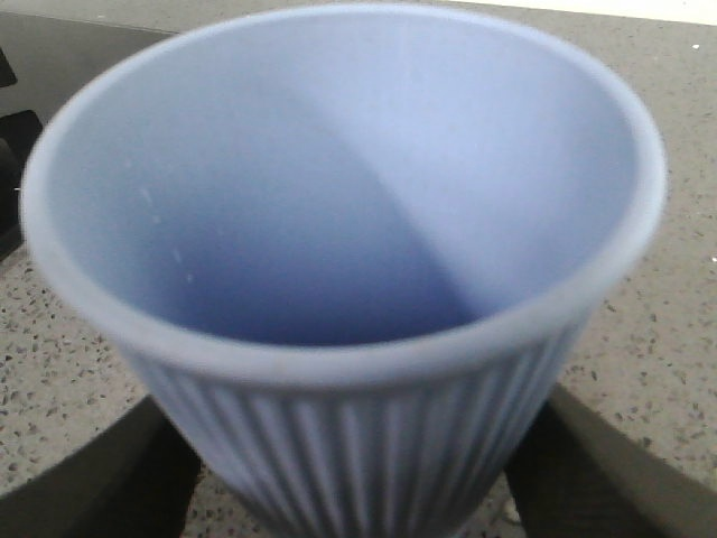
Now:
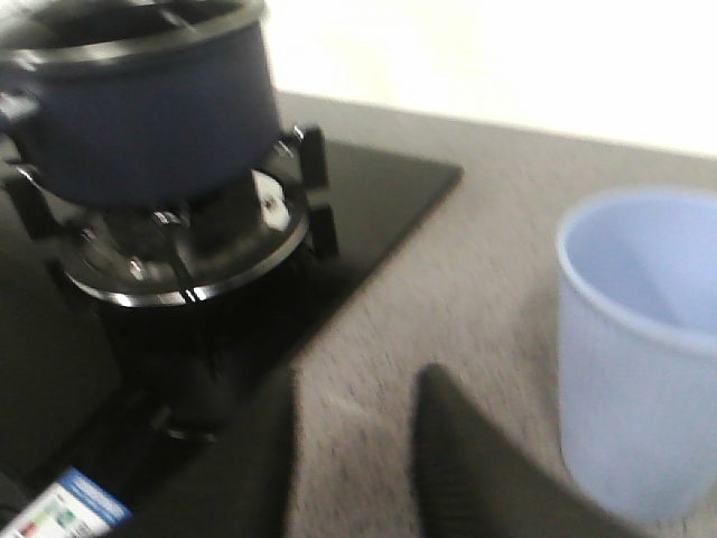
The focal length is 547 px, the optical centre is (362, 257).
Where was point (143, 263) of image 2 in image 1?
out of view
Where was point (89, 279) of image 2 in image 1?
out of view
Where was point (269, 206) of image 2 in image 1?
out of view
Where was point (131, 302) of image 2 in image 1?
out of view
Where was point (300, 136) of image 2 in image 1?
out of view
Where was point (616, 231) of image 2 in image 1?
[267, 100]
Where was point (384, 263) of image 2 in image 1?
hidden
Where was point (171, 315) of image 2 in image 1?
out of view
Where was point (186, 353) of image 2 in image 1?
out of view
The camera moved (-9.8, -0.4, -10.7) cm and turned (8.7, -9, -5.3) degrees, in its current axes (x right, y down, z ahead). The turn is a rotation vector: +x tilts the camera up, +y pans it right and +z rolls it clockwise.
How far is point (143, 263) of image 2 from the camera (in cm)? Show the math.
In image 1: out of view, so can't triangulate
Estimated depth ≈ 35.6 cm
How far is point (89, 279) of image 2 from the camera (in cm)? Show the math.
In image 1: out of view, so can't triangulate
Estimated depth ≈ 35.3 cm
